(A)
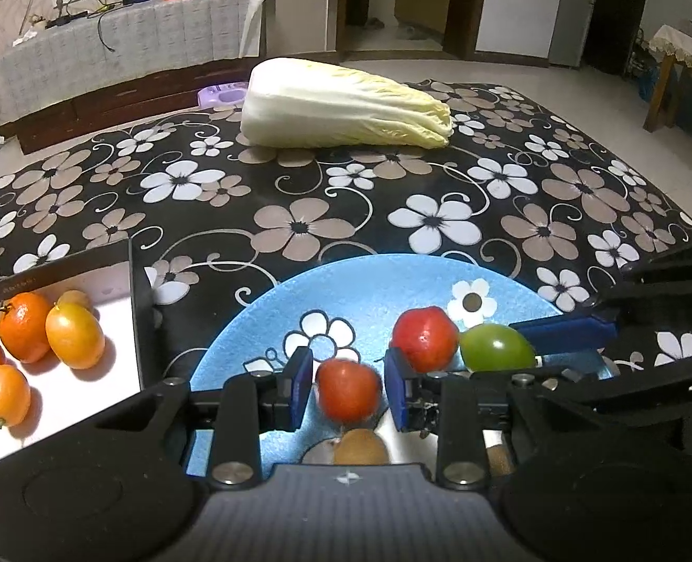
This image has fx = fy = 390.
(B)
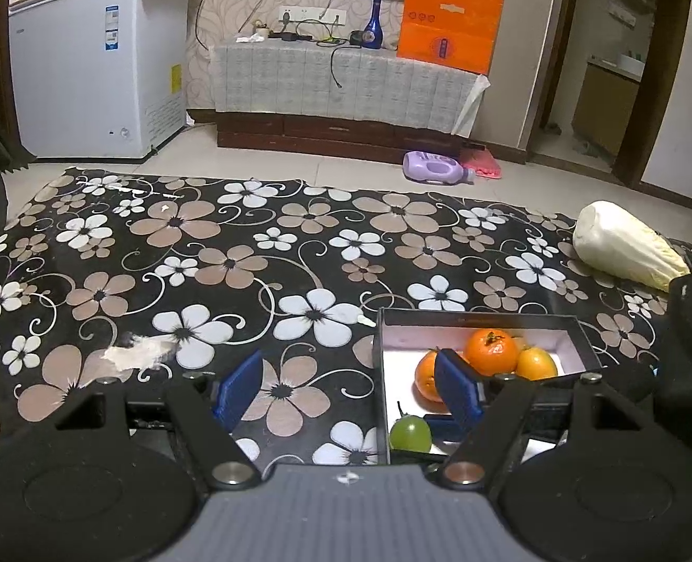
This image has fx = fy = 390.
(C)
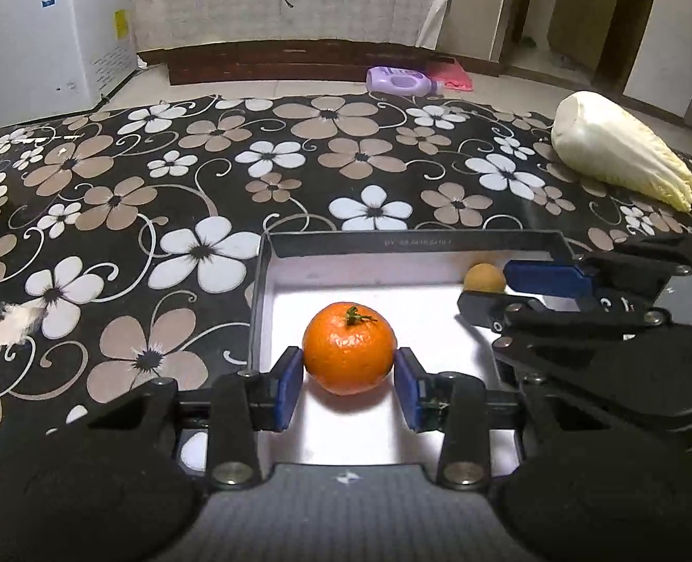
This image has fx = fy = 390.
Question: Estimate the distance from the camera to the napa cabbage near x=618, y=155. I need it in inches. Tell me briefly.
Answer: The camera is 11.9 in from the napa cabbage near x=618, y=155.

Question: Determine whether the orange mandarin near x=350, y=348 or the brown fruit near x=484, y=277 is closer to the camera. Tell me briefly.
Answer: The orange mandarin, it seems.

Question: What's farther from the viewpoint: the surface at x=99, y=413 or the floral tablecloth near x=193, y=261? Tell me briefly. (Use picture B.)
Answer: That would be the floral tablecloth near x=193, y=261.

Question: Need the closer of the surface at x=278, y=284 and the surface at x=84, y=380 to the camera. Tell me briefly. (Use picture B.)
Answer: Closer: the surface at x=84, y=380

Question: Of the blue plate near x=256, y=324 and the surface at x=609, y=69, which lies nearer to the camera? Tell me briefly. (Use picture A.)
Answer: The closer one is the blue plate near x=256, y=324.

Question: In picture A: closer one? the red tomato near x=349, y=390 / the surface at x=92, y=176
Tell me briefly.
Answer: The red tomato near x=349, y=390 is closer.

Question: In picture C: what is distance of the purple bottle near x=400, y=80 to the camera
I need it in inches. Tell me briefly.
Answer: Approximately 56.2 in.

